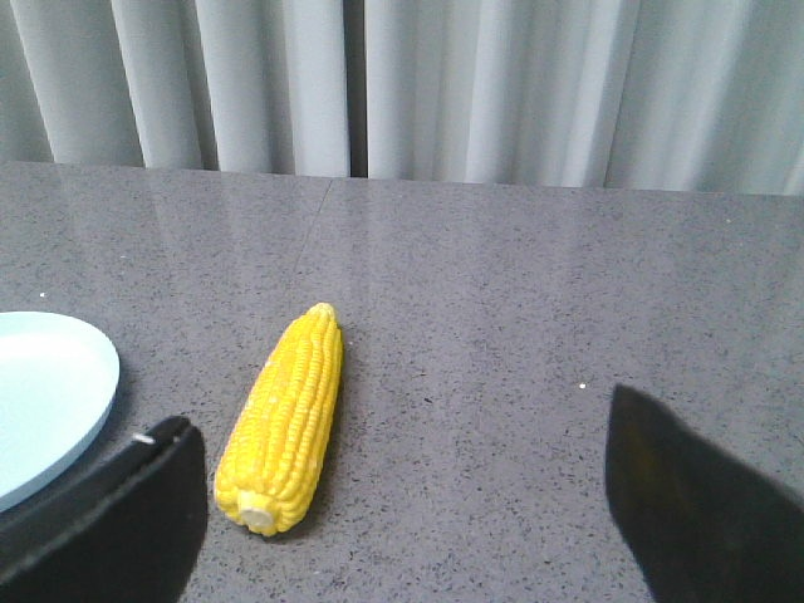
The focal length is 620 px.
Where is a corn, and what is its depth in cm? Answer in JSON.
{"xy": [269, 470], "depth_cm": 30.5}
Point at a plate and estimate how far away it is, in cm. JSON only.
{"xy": [59, 364], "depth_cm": 42.4}
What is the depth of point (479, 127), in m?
0.68
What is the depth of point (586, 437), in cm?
38.3
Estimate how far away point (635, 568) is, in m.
0.31
